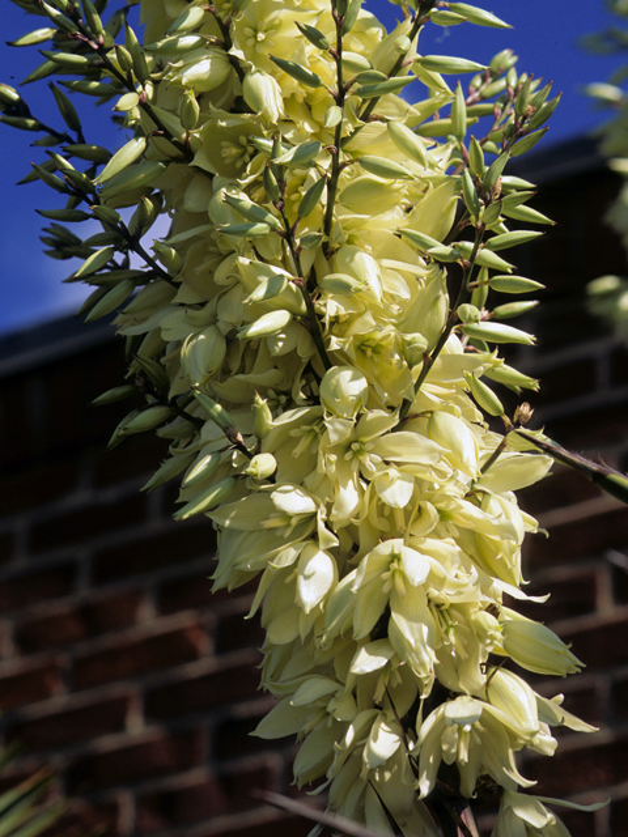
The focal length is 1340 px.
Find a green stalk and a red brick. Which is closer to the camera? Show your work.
Green stalk: at (336, 130), depth ≈ 80.9 cm
Red brick: at (202, 799), depth ≈ 166.3 cm
Depths: 80.9 < 166.3
Closer to the camera: green stalk
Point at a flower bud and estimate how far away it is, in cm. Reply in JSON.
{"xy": [538, 649], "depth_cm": 82.1}
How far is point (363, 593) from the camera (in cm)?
79.9
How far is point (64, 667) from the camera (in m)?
1.84
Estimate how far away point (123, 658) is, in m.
1.81
